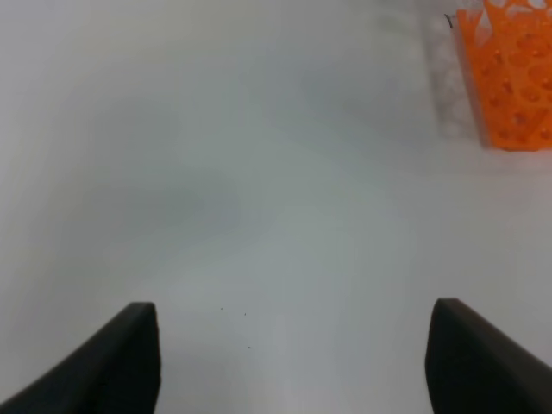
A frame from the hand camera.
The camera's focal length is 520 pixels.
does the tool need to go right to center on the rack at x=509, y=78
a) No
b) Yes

b

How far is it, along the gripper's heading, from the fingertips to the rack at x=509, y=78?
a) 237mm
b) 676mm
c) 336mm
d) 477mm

c

